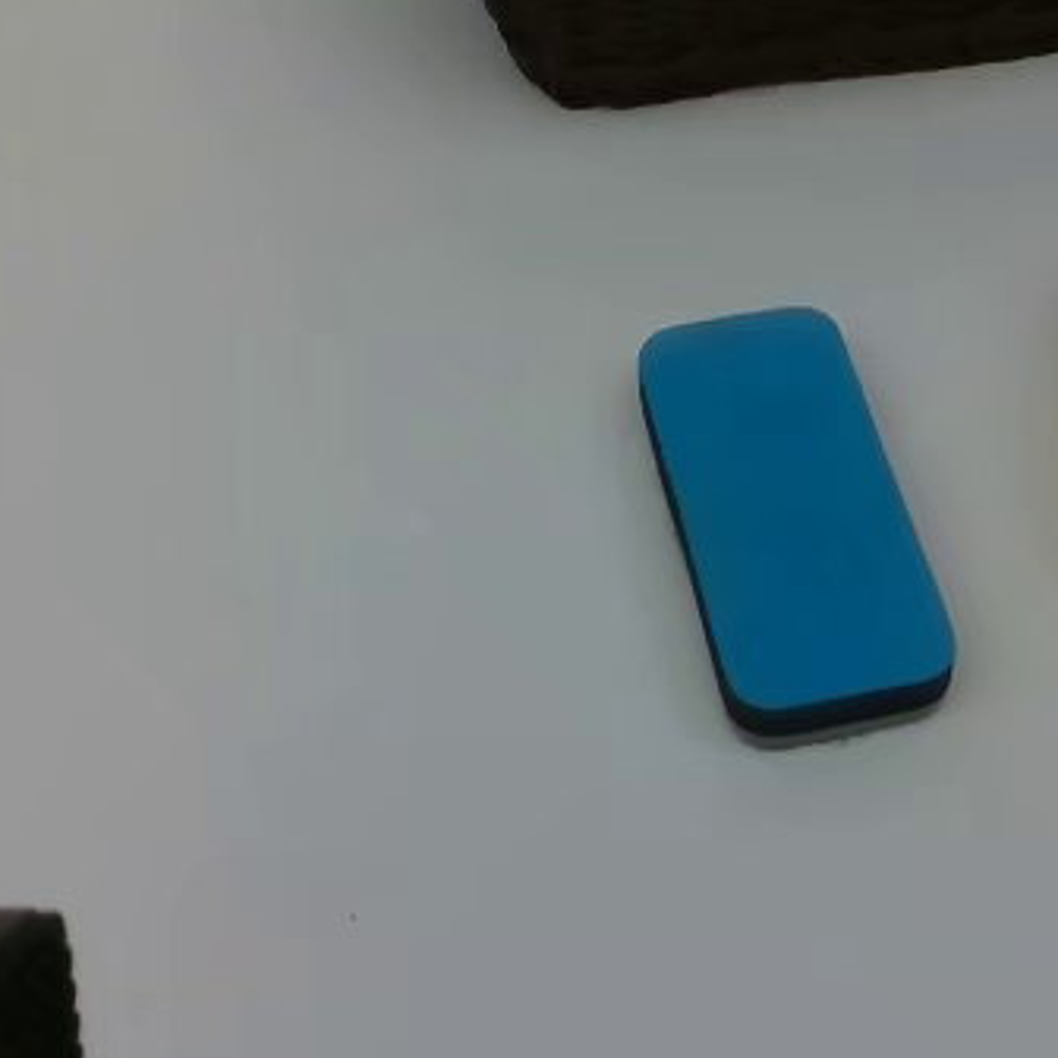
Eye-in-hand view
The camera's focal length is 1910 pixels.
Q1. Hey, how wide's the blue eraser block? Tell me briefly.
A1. About 5.0cm.

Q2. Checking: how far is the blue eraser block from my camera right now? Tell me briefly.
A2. 40.3cm or so.

